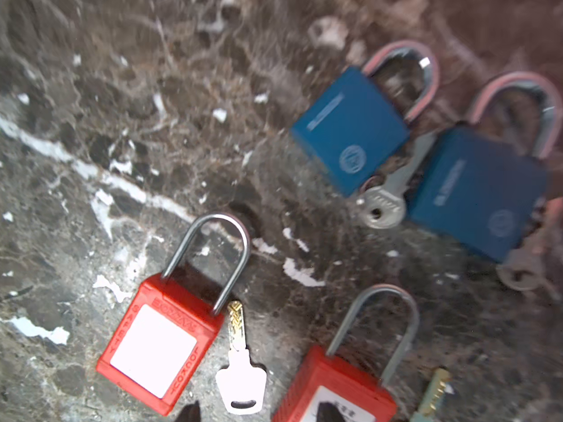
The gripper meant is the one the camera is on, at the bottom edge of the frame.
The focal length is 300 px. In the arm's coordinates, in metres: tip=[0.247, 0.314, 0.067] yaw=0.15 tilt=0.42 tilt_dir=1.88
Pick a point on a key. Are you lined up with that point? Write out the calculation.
Key: at (240, 379)
Spot straight below the gripper: (260, 349)
Error right in the picture ≈ -0.010 m
Error up in the picture ≈ -0.014 m
Picture right, in the arm's axes = (cos(yaw), sin(yaw)) = (cos(0.15), sin(0.15)) = (0.989, 0.149)
Picture up, in the arm's axes = (-sin(yaw), cos(yaw)) = (-0.149, 0.989)
Move = error right × picture right + error up × picture up = -0.010 × (0.989, 0.149) + (-0.014) × (-0.149, 0.989) = (-0.008, -0.015) m
Goal = tip + move = (0.247, 0.314) + (-0.008, -0.015) = (0.239, 0.299) m
Length of the move = √((-0.008)² + (-0.015)²) = 0.017 m
Lined up (within 0.02 m)? 0.017 < 0.02, so yes
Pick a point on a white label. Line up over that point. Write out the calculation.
White label: at (153, 351)
Spot straight below the gripper: (260, 349)
Error right in the picture ≈ -0.045 m
Error up in the picture ≈ 0.006 m
Picture right, in the arm's axes = (cos(yaw), sin(yaw)) = (cos(0.15), sin(0.15)) = (0.989, 0.149)
Picture up, in the arm's axes = (-sin(yaw), cos(yaw)) = (-0.149, 0.989)
Move = error right × picture right + error up × picture up = -0.045 × (0.989, 0.149) + 0.006 × (-0.149, 0.989) = (-0.045, -0.001) m
Goal = tip + move = (0.247, 0.314) + (-0.045, -0.001) = (0.202, 0.313) m
Length of the move = √((-0.045)² + (-0.001)²) = 0.045 m
Lined up before moving (within 0.02 m)? 0.045 ≥ 0.02, so no
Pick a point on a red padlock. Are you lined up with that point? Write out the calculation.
Red padlock: at (168, 329)
Spot straight below the gripper: (260, 349)
Error right in the picture ≈ -0.038 m
Error up in the picture ≈ 0.016 m
Picture right, in the arm's axes = (cos(yaw), sin(yaw)) = (cos(0.15), sin(0.15)) = (0.989, 0.149)
Picture up, in the arm's axes = (-sin(yaw), cos(yaw)) = (-0.149, 0.989)
Move = error right × picture right + error up × picture up = -0.038 × (0.989, 0.149) + 0.016 × (-0.149, 0.989) = (-0.040, 0.010) m
Goal = tip + move = (0.247, 0.314) + (-0.040, 0.010) = (0.207, 0.324) m
Length of the move = √((-0.040)² + 0.010²) = 0.041 m
Lined up (within 0.02 m)? 0.041 ≥ 0.02, so no
